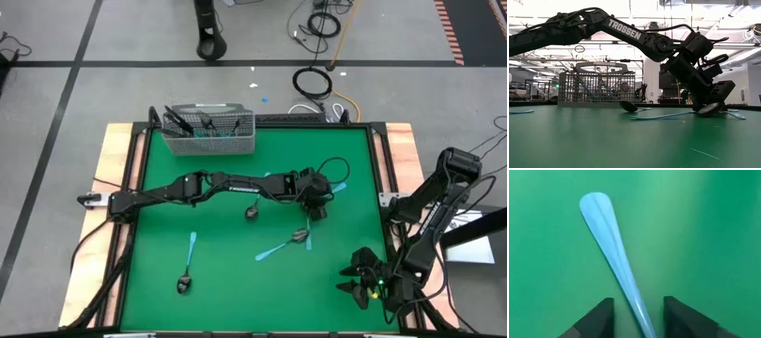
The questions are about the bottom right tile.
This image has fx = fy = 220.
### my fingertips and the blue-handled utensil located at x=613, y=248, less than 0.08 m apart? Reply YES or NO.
YES

